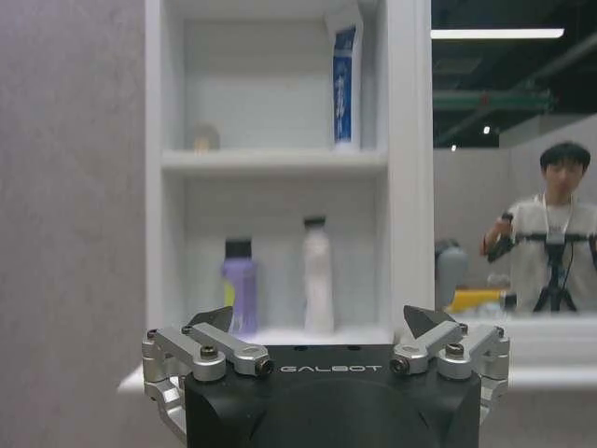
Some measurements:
Roughly how far is the white bottle at (318, 275) from point (432, 161) in the actual scene? Use cm. Answer: 18.9 cm
how far away is the white bottle at (318, 275) from the camera in this shot
Use cm. Answer: 45.9 cm
How far is the purple bottle at (239, 285) from where the picture was taken? Use cm. Answer: 45.3 cm
From where this photo was taken, how far away is point (432, 161)? Use cm. Answer: 41.3 cm
How much distance separates the camera from point (464, 253)? Use cm. Answer: 45.4 cm
Which object lies further away from the lens, point (94, 110) or point (482, 261)? Answer: point (94, 110)
